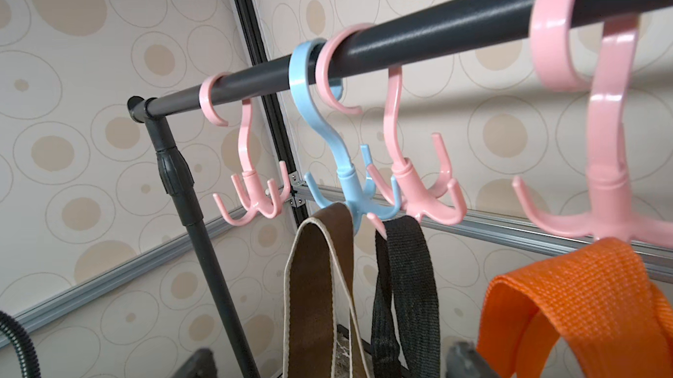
If you cut the photo vertically between the blue hook seen at x=358, y=194 and the pink hook seen at x=606, y=126, would the pink hook seen at x=606, y=126 be on the right-hand piece? yes
With zero at the image's left edge, would a horizontal ruler reading at the pink hook seen at x=606, y=126 exceed one at the black strap seen at x=404, y=259? yes
Cutting a taut straight cable from the camera to each object, which object, the pink hook seen at x=606, y=126 or the blue hook seen at x=358, y=194, gets the shorter cable? the pink hook
If the camera focused exactly on the black strap seen at x=404, y=259, would the pink hook seen at x=606, y=126 be blurred because it lies in front of the focus or behind the focus? in front of the focus
